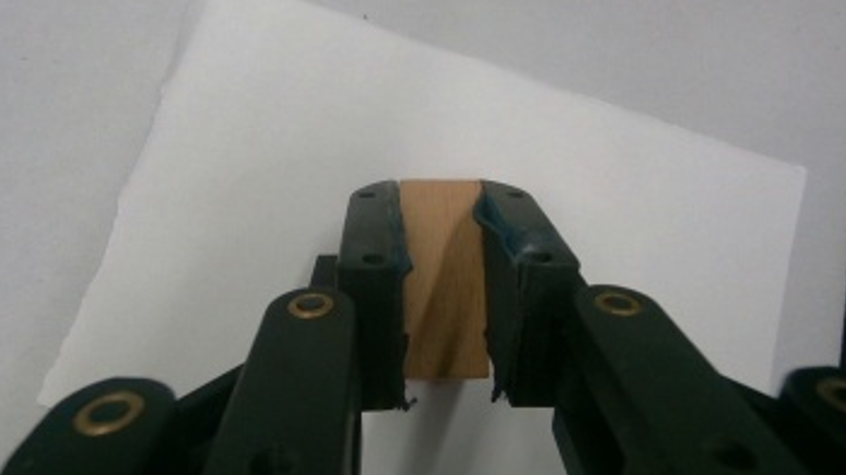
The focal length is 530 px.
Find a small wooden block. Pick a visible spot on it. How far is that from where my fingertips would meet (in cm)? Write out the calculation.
Where the fingertips would meet: at (433, 240), depth ≈ 10.8 cm
Small wooden block: at (447, 278), depth ≈ 9.9 cm
Ahead = object depth - fingertip depth = 9.9 - 10.8 = -0.9 cm
Right of the fingertips ≈ 0.2 cm
Down from the fingertips ≈ 0.8 cm
Straight-line distance = √(ahead² + right² + down²) = √((-0.9)² + 0.2² + 0.8²) = 1.2 cm
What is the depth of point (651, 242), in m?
0.12
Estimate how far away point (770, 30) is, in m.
0.13
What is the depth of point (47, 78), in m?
0.12
